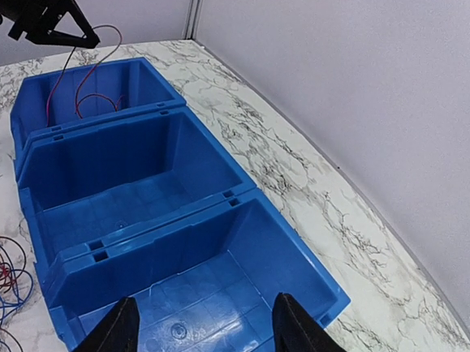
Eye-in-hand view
My fingers vs the blue bin at pixel 101,183: how far apart, left to right?
139 mm left.
What's the forward offset of the blue bin at pixel 101,183 from the fingertips along the tool axis?
258 mm.
